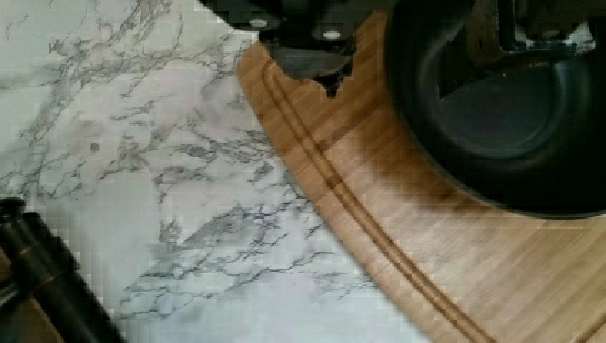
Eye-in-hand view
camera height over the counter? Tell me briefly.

The camera is 30.1 centimetres above the counter.

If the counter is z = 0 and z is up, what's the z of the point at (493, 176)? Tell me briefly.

Measured up from the counter, the point at (493, 176) is at 2.8 centimetres.

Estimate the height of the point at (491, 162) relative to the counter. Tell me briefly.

Relative to the counter, the height of the point at (491, 162) is 2.1 centimetres.

